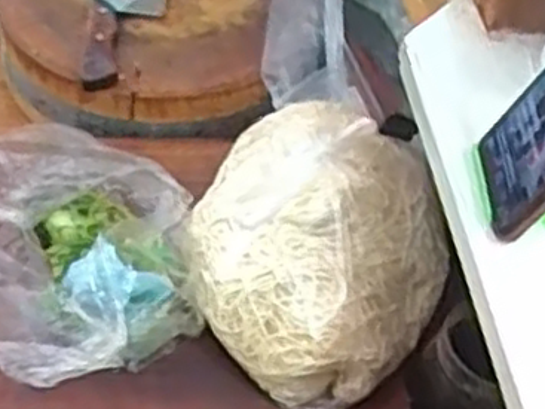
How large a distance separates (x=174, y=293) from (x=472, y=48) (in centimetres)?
25.8

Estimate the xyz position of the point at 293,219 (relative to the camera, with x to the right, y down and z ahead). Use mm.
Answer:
(14, 10, 696)

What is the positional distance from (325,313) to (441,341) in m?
0.08

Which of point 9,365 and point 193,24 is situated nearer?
point 9,365

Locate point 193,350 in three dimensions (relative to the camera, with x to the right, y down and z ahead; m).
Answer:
(-0.055, 0.102, 0.702)

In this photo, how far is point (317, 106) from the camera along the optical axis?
0.80 metres

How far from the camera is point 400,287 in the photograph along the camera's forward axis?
71.2 centimetres

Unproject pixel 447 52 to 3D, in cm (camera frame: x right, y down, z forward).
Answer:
(11.6, -10.1, 68.0)

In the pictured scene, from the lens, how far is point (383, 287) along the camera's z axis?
2.292 feet

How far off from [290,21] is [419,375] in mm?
364

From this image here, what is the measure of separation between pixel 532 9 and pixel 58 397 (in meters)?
0.41

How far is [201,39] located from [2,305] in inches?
13.31

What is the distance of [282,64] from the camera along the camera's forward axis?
34.10 inches

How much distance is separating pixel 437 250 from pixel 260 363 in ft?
0.52

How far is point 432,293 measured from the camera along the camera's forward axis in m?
0.73

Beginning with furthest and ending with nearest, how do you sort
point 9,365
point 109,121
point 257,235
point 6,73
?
point 6,73 > point 109,121 > point 257,235 > point 9,365

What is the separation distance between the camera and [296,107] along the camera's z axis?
2.647 feet

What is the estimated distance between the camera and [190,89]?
84.9cm

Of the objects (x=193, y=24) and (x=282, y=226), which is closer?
(x=282, y=226)

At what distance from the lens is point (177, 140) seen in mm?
846

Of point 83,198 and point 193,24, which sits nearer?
point 83,198

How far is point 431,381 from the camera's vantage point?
691 mm

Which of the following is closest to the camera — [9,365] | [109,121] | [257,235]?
[9,365]
